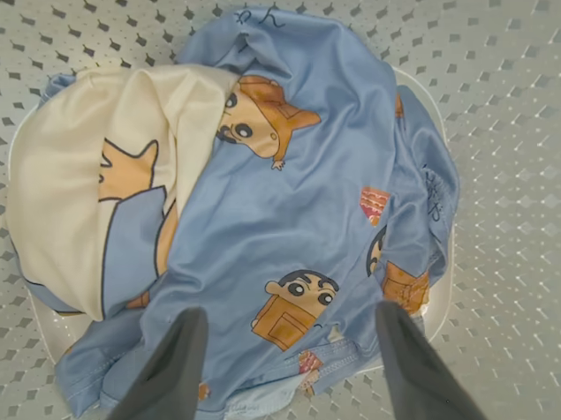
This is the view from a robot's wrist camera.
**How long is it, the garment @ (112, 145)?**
~4.8 inches

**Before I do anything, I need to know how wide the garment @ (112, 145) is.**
~3.3 inches

